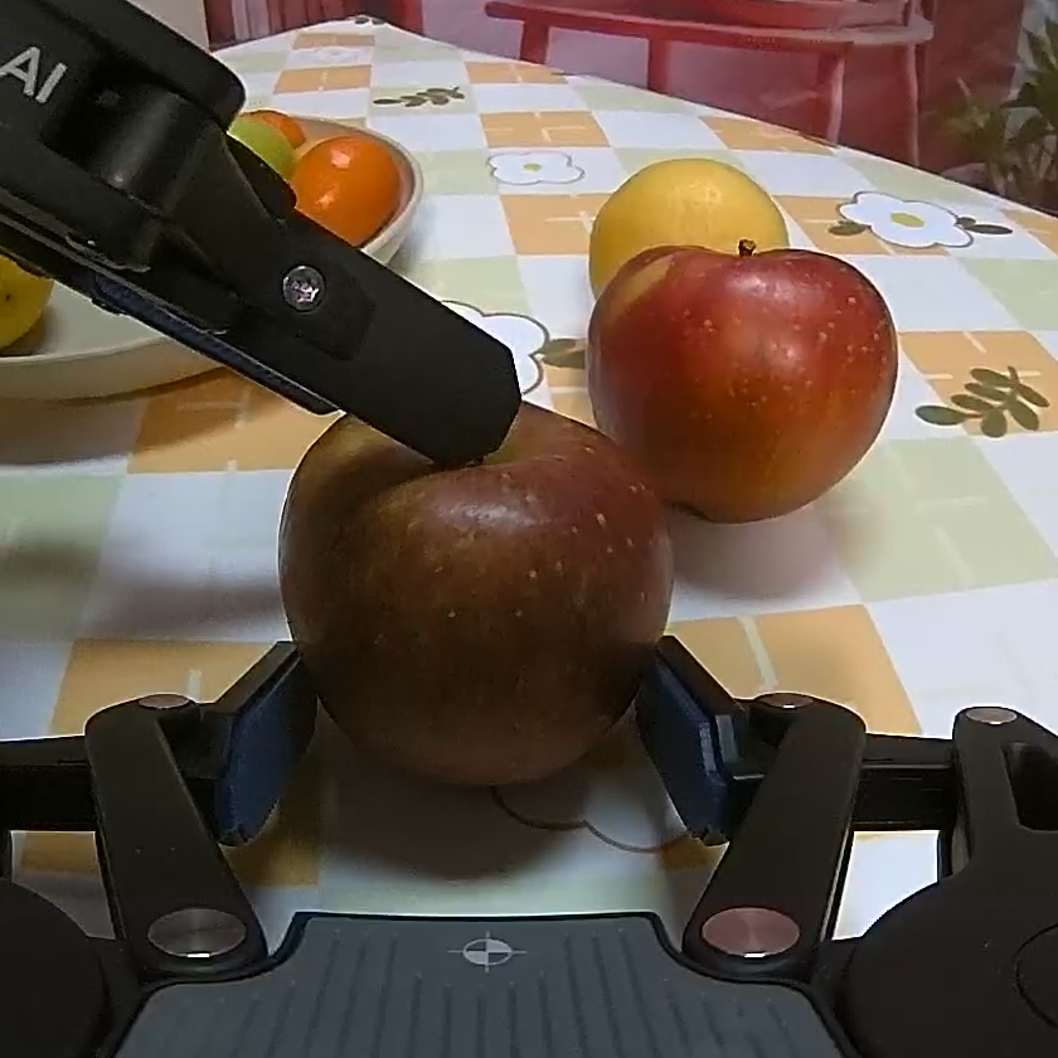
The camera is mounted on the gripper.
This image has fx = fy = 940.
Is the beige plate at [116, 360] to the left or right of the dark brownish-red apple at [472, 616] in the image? left
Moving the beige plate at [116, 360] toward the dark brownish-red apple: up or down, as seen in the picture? down
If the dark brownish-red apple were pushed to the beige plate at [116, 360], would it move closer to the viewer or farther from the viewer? farther
